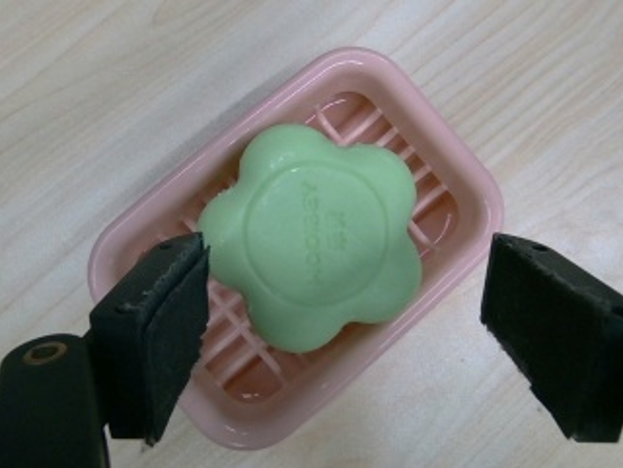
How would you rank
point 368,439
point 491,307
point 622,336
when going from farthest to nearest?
point 368,439
point 491,307
point 622,336

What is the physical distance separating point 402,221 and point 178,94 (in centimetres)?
10.5

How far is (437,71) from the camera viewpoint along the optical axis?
0.173 meters

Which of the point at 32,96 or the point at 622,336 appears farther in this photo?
the point at 32,96

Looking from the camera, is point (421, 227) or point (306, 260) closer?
point (306, 260)

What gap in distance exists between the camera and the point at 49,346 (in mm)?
67

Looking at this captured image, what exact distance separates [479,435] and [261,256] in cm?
12.0

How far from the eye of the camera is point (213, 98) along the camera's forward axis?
167 mm

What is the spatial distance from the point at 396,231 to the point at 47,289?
0.132m

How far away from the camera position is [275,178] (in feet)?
0.378

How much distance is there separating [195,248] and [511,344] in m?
0.069

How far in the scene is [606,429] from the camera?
7.1cm

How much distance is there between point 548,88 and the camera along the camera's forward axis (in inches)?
6.93

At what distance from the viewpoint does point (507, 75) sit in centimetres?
17.5

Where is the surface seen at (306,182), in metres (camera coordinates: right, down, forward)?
(-0.001, -0.014, 0.115)

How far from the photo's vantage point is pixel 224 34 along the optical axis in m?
0.169

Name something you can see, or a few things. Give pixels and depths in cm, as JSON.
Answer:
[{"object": "green flower-shaped soap", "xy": [316, 242], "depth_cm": 11.4}, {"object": "pink soap dish", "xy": [466, 184], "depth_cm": 14.2}]

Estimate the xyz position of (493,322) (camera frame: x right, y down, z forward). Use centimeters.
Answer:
(4.1, 2.0, 9.5)
